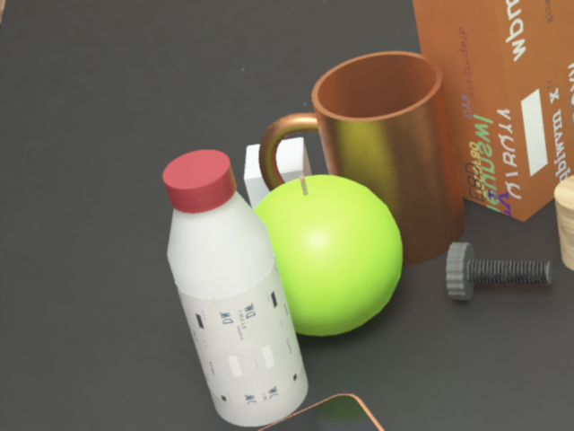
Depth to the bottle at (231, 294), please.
Maybe 62.3 cm.

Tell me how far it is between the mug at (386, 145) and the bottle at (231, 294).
Approximately 12.8 cm.

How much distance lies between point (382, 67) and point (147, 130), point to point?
About 22.1 cm, straight-line.

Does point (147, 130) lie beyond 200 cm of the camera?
no

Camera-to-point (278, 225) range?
Depth: 67.5 cm.

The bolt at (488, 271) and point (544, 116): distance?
I'd say 9.5 cm.

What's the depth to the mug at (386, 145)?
It's about 70.2 cm away.

